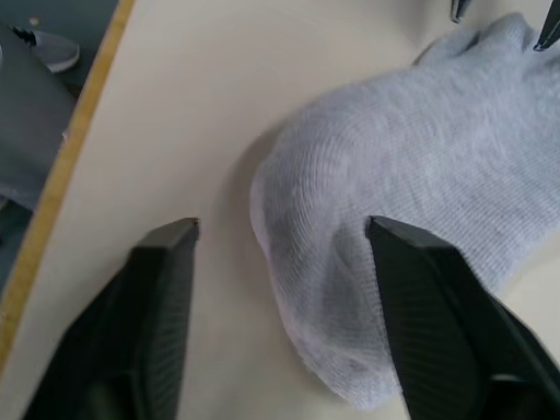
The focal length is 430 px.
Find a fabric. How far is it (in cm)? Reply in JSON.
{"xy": [477, 144], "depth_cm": 14.5}
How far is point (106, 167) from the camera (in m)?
0.129
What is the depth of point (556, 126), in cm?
15.6
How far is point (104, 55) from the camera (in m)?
0.149
